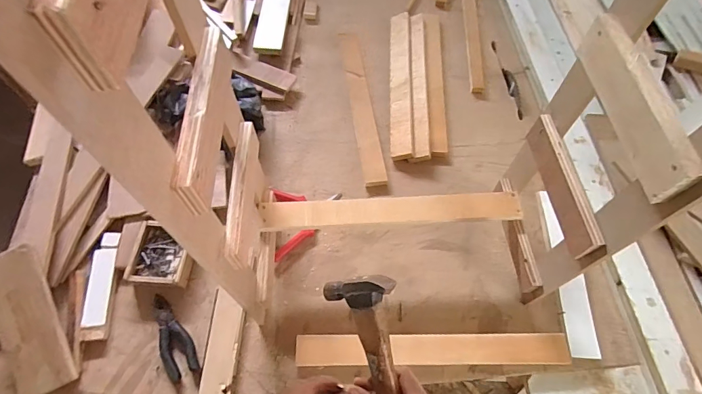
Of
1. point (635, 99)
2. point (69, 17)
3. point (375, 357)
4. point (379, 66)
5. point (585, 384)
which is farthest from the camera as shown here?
point (379, 66)

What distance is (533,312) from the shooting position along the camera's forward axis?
2.211 feet

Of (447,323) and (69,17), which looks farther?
(447,323)

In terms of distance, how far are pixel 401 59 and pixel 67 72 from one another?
0.820 m

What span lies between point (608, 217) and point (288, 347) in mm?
490

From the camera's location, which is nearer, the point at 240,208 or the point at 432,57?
the point at 240,208

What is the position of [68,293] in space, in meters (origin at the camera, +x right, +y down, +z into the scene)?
(-0.478, 0.163, 0.673)

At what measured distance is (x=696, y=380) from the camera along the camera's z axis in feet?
1.929

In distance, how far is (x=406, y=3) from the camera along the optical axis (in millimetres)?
1067

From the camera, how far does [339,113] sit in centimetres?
87.6

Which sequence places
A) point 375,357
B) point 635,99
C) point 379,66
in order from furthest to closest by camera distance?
point 379,66, point 375,357, point 635,99

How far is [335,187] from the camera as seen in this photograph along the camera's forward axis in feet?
2.591

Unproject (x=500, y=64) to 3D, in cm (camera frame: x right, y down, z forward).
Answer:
(35.5, -31.5, 94.6)

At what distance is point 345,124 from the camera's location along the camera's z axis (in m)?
0.861

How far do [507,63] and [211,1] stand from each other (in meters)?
0.751

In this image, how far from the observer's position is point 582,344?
2.090 ft

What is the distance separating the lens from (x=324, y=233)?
0.743 meters

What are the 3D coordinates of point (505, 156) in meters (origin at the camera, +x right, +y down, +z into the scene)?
(0.312, -0.082, 0.805)

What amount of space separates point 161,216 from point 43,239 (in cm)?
54.1

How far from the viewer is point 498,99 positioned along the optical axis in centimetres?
88.9

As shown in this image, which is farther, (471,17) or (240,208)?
(471,17)

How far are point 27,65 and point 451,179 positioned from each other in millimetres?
720

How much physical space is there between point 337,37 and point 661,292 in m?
0.854
